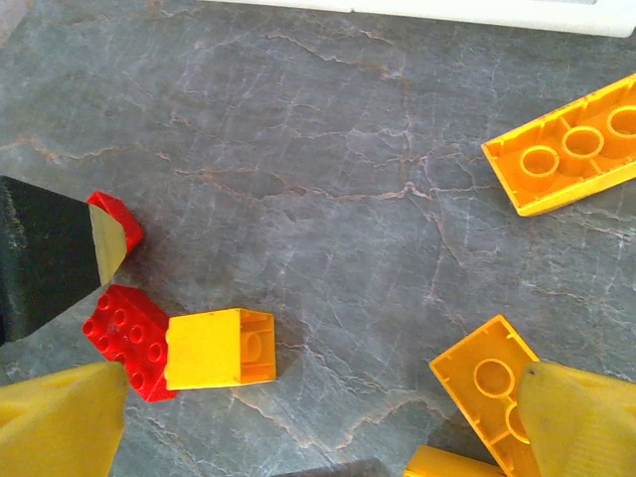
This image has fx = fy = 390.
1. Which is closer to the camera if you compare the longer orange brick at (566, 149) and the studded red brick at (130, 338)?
longer orange brick
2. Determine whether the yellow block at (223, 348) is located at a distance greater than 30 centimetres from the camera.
No.
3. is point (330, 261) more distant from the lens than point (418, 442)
Yes.
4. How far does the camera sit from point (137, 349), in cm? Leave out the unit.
19.6
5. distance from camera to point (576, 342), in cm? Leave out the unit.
14.5
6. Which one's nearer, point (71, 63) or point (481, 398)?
point (481, 398)
